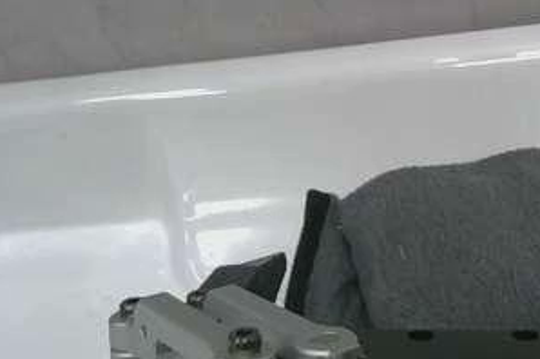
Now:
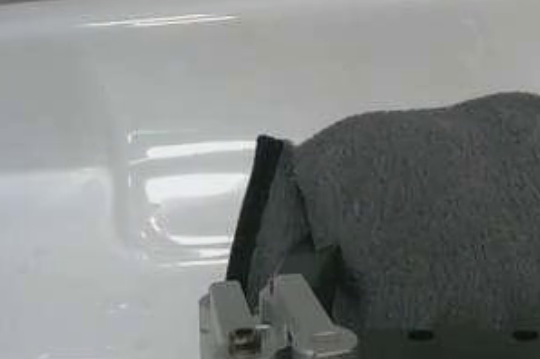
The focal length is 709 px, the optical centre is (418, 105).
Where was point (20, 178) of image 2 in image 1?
[83, 232]
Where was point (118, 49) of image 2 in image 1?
[176, 115]
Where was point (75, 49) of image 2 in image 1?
[137, 116]
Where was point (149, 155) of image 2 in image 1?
[201, 209]
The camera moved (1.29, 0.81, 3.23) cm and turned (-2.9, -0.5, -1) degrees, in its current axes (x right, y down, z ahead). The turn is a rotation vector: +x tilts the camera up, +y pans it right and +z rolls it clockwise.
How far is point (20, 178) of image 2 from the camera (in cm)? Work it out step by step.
Same point in image 1: (83, 232)
Lens distortion: small
Corrected for the turn = (83, 232) rotated by (2.9, 0.5, 1) degrees = (91, 189)
Parallax in x = 91 - 20 = 71 px
Pixels from centre = 91 - 418 = -327 px
Depth = (focal length · move right - pixels from centre · move ahead) / parallax = (709 · 1.29 - (-327) · 3.23) / 71 = (914.61 - (-1056.21)) / 71 = 1970.82 / 71 = 27.8 cm
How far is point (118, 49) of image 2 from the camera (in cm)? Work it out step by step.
Same point in image 1: (176, 115)
Lens distortion: small
Corrected for the turn = (176, 115) rotated by (2.9, 0.5, 1) degrees = (183, 75)
Parallax in x = 183 - 118 = 65 px
Pixels from centre = 183 - 418 = -235 px
Depth = (focal length · move right - pixels from centre · move ahead) / parallax = (709 · 1.29 - (-235) · 3.23) / 65 = (914.61 - (-759.05)) / 65 = 1673.66 / 65 = 25.7 cm
